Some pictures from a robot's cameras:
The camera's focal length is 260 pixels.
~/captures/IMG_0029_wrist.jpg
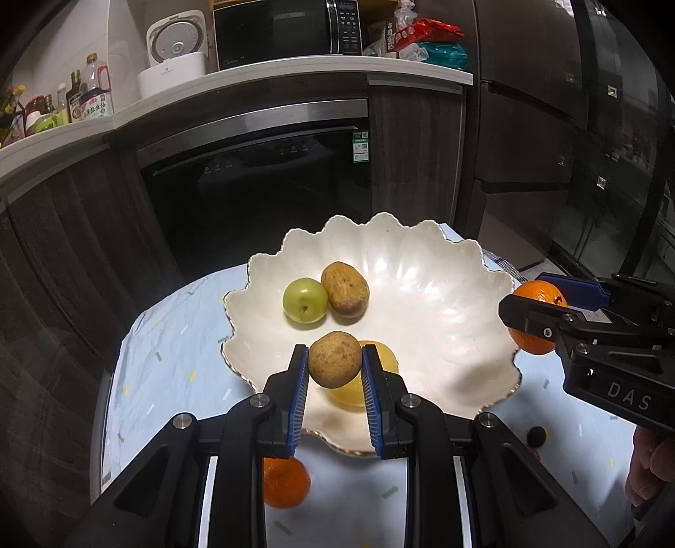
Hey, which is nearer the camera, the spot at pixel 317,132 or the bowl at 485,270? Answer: The bowl at 485,270
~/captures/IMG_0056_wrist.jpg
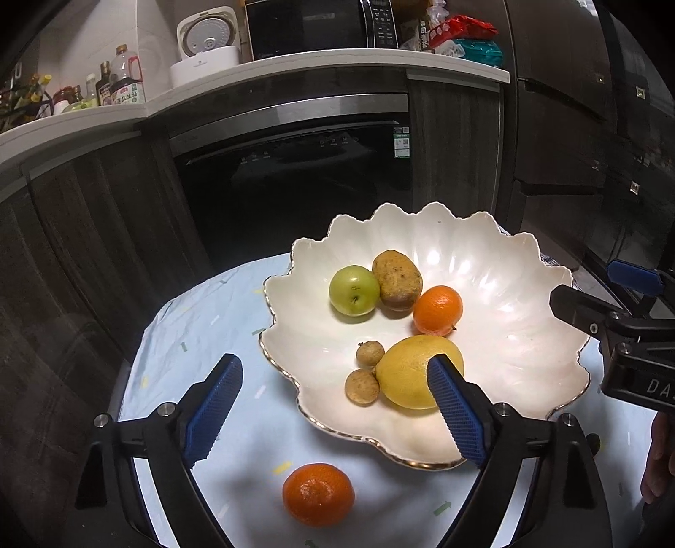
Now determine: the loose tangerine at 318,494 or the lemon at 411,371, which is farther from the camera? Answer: The lemon
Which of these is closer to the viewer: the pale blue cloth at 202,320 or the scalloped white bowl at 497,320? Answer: The scalloped white bowl
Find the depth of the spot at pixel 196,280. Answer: 667 millimetres
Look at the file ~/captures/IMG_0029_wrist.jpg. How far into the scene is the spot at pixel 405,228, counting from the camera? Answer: 325 millimetres
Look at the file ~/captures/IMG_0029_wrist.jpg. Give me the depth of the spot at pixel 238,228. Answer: 656 millimetres
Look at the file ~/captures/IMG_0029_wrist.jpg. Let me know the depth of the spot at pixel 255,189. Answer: 603 millimetres
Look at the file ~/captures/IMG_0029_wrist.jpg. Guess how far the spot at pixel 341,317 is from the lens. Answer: 287 millimetres
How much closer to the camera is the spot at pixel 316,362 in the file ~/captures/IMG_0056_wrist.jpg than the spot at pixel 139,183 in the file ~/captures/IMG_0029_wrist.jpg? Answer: 273 millimetres
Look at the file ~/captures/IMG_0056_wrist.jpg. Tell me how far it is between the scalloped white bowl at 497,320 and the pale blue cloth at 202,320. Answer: 330 millimetres
